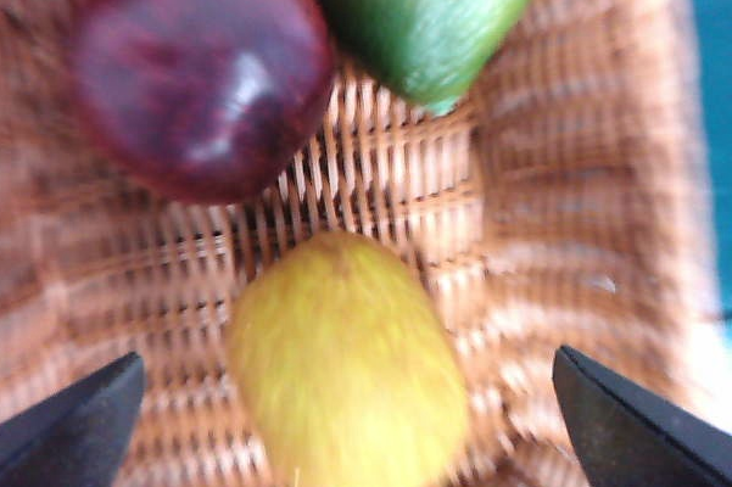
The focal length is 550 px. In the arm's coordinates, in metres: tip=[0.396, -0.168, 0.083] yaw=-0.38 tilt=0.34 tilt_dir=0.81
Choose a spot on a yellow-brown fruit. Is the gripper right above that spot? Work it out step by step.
Yellow-brown fruit: pixel (347, 371)
Spot straight below the gripper: (354, 362)
Offset right in the image ≈ -0.001 m
Offset up in the image ≈ -0.002 m
Image right, in the arm's axes = (cos(yaw), sin(yaw)) = (cos(-0.38), sin(-0.38)) = (0.929, -0.371)
Image up, in the arm's axes = (-sin(yaw), cos(yaw)) = (0.371, 0.929)
Move = offset right * image right + offset up * image up = -0.001 * (0.929, -0.371) + (-0.002) * (0.371, 0.929) = (-0.002, -0.001) m
New position = tip + move = (0.396, -0.168) + (-0.002, -0.001) = (0.394, -0.169) m
Length of the move = sqrt((-0.002)^2 + (-0.001)^2) = 0.002 m
Lined up (within 0.02 m)? 0.002 < 0.02, so yes
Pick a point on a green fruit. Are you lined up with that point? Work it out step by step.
Green fruit: pixel (429, 6)
Spot straight below the gripper: (354, 362)
Offset right in the image ≈ 0.017 m
Offset up in the image ≈ 0.079 m
Image right, in the arm's axes = (cos(yaw), sin(yaw)) = (cos(-0.38), sin(-0.38)) = (0.929, -0.371)
Image up, in the arm's axes = (-sin(yaw), cos(yaw)) = (0.371, 0.929)
Move = offset right * image right + offset up * image up = 0.017 * (0.929, -0.371) + 0.079 * (0.371, 0.929) = (0.045, 0.067) m
New position = tip + move = (0.396, -0.168) + (0.045, 0.067) = (0.441, -0.101) m
Length of the move = sqrt(0.045^2 + 0.067^2) = 0.081 m
Lined up (within 0.02 m)? 0.081 >= 0.02, so no
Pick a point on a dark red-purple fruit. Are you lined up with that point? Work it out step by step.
Dark red-purple fruit: pixel (201, 67)
Spot straight below the gripper: (354, 362)
Offset right in the image ≈ -0.031 m
Offset up in the image ≈ 0.062 m
Image right, in the arm's axes = (cos(yaw), sin(yaw)) = (cos(-0.38), sin(-0.38)) = (0.929, -0.371)
Image up, in the arm's axes = (-sin(yaw), cos(yaw)) = (0.371, 0.929)
Move = offset right * image right + offset up * image up = -0.031 * (0.929, -0.371) + 0.062 * (0.371, 0.929) = (-0.006, 0.069) m
New position = tip + move = (0.396, -0.168) + (-0.006, 0.069) = (0.390, -0.099) m
Length of the move = sqrt((-0.006)^2 + 0.069^2) = 0.069 m
Lined up (within 0.02 m)? 0.069 >= 0.02, so no
